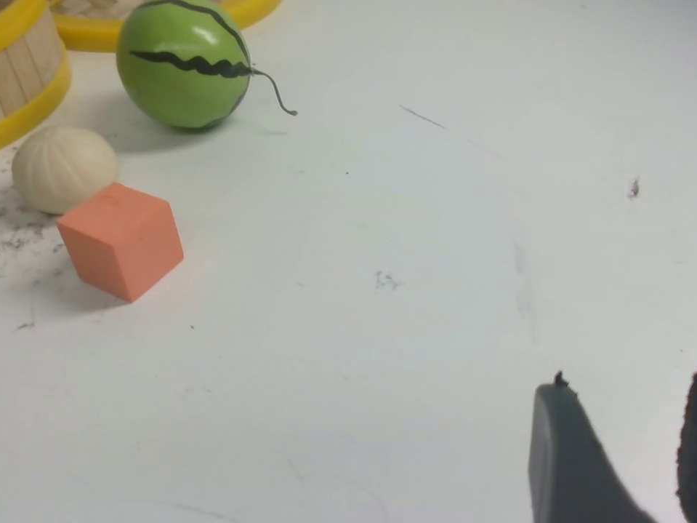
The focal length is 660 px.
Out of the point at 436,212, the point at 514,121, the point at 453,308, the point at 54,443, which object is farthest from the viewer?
the point at 514,121

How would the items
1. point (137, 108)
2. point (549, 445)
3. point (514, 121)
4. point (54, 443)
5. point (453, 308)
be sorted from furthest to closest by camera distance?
point (137, 108)
point (514, 121)
point (453, 308)
point (54, 443)
point (549, 445)

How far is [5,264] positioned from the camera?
0.329 metres

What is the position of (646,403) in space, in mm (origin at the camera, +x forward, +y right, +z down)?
(246, 113, 54)

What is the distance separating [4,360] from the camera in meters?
0.283

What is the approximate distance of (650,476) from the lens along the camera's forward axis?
224mm

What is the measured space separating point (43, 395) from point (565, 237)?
9.49 inches

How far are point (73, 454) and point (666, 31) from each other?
1.548ft

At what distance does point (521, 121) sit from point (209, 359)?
9.44 inches

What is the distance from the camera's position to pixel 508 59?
46.1 cm

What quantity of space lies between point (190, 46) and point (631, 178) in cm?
24.9

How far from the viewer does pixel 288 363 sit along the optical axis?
0.272m

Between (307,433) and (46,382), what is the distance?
111 mm

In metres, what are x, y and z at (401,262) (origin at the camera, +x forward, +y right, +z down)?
(0.312, 0.025, 0.001)

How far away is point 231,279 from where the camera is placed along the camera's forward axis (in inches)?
12.25

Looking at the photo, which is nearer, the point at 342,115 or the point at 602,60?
the point at 342,115

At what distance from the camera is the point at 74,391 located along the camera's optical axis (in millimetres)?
268

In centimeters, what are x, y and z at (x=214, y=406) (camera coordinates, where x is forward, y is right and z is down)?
(25.8, -5.2, 5.7)

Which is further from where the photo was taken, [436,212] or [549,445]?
[436,212]

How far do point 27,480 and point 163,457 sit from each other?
48 millimetres

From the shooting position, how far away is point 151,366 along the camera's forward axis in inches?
10.82

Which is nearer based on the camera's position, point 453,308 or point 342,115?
point 453,308

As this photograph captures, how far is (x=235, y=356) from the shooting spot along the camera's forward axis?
27.6 centimetres
